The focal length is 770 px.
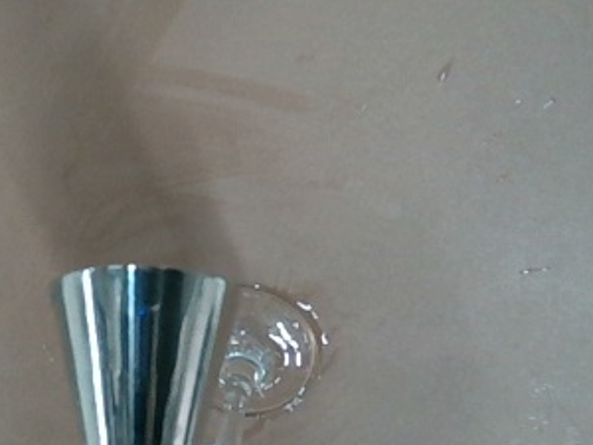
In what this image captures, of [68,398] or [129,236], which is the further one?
[68,398]

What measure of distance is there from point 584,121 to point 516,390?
0.408ft

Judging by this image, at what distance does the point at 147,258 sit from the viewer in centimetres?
34.5

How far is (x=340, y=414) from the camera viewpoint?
14.63 inches

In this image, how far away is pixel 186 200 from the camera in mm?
334

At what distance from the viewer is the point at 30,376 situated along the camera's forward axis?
37.1 centimetres

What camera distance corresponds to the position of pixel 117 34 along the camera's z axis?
309mm

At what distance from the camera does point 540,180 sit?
326mm

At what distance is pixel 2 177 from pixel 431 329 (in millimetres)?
205

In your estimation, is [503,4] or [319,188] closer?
[503,4]

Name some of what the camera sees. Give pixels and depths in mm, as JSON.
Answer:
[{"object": "shiny steel jigger", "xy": [135, 370], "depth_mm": 137}]

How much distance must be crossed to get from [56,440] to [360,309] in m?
0.175

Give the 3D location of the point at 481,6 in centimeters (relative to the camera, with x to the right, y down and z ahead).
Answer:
(6.7, -8.0, 30.2)

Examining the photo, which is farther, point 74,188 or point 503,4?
point 74,188

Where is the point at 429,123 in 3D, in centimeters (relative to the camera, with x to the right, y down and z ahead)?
(5.2, -3.9, 31.9)

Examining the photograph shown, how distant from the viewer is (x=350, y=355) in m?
0.359

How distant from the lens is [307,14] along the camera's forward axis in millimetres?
305

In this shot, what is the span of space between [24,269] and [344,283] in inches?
5.89
